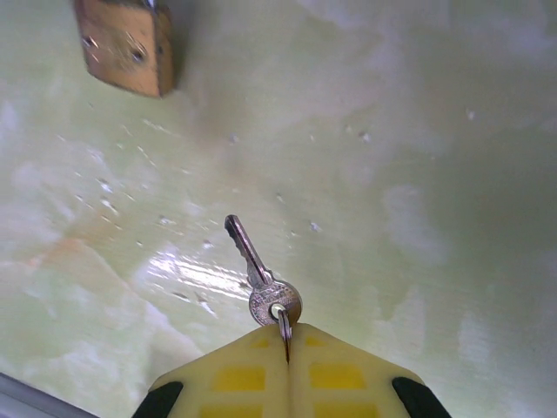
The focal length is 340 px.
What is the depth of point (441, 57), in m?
0.09
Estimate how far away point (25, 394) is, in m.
0.15
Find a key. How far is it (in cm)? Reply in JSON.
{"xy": [271, 293], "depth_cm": 9.7}
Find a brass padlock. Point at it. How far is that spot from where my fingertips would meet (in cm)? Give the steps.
Where the fingertips would meet: pixel (287, 342), depth ≈ 9.3 cm
Brass padlock: pixel (124, 34), depth ≈ 9.7 cm
Ahead = object depth - fingertip depth = 9.7 - 9.3 = 0.4 cm
Right of the fingertips ≈ -4.7 cm
Down from the fingertips ≈ -8.7 cm
Total distance = √(ahead² + right² + down²) = √(0.4² + (-4.7)² + (-8.7)²) = 9.9 cm
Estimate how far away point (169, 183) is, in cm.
12.0
